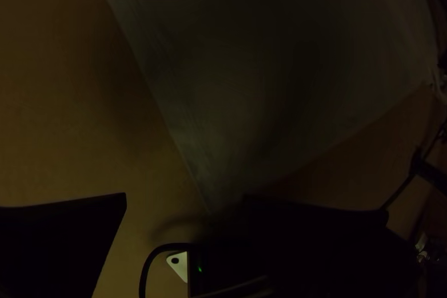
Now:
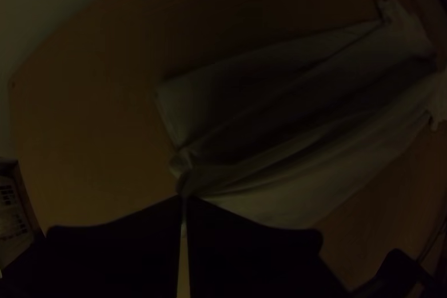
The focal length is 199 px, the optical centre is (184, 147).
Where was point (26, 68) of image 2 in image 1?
out of view
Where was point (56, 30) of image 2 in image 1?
out of view
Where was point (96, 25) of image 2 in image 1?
out of view
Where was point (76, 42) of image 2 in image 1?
out of view
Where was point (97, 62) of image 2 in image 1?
out of view
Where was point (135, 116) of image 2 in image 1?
out of view
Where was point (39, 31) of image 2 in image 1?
out of view
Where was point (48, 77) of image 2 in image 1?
out of view
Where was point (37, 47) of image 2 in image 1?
out of view
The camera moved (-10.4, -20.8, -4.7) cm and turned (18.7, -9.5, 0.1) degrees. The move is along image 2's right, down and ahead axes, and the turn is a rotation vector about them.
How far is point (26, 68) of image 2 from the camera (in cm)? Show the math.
Match in image 1: out of view, so can't triangulate
Estimated depth ≈ 25.6 cm
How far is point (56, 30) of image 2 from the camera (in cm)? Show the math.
Match in image 1: out of view, so can't triangulate
Estimated depth ≈ 24.8 cm
